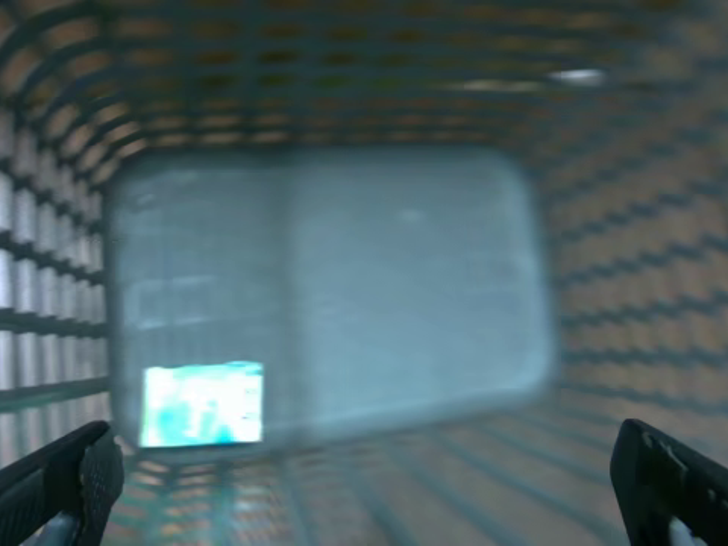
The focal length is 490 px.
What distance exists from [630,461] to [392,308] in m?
0.317

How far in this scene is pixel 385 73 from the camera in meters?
0.322

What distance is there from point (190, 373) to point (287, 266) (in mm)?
108

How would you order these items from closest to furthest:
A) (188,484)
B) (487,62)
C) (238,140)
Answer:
(188,484) → (487,62) → (238,140)

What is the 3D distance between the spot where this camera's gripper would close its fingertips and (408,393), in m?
0.307

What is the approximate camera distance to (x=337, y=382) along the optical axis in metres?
0.381

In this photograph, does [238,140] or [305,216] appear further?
[305,216]

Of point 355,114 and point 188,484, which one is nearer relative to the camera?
point 188,484

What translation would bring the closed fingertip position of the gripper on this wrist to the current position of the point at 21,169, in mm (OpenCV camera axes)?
(-171, -86, 151)

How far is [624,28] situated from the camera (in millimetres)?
299

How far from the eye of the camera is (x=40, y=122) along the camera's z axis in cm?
26.2

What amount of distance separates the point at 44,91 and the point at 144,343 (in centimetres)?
17.4

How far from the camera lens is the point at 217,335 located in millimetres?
366

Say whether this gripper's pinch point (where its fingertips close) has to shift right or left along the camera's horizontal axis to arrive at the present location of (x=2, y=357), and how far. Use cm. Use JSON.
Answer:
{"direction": "left", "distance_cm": 15.6}

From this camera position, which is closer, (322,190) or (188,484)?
(188,484)

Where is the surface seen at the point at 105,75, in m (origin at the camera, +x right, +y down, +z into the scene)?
(-0.146, -0.112, 0.278)

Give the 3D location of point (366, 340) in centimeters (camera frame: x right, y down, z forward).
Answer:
(0.2, 5.4, 39.4)

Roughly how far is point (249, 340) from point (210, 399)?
5.2cm

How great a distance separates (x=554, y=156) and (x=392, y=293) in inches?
7.03

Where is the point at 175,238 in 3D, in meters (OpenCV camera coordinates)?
(-0.143, -0.026, 0.374)

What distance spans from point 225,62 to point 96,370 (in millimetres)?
208

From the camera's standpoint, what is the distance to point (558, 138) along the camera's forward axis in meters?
0.398

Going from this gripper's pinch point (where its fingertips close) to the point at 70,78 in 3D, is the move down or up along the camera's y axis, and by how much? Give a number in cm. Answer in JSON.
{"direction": "up", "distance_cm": 14.0}

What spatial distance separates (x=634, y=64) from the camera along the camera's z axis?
31.8cm

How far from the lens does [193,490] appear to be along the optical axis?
0.919 feet

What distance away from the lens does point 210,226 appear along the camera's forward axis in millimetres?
382

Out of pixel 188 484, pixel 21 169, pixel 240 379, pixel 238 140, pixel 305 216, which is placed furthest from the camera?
pixel 305 216
